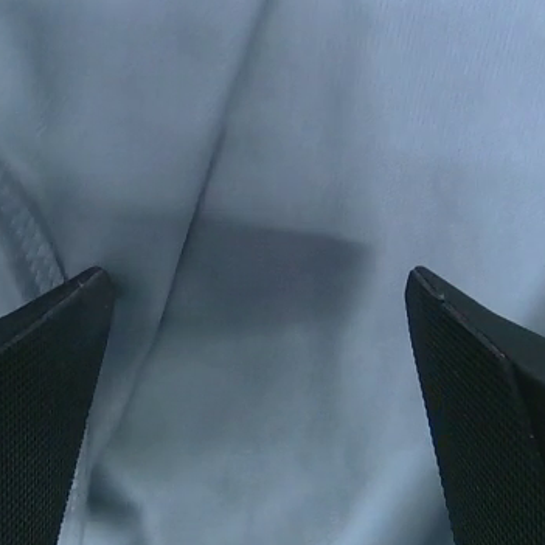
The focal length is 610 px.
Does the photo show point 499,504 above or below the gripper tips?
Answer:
below
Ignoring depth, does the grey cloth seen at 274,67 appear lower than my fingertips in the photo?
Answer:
no
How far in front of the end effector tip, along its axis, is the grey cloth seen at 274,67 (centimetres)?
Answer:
3.9 cm
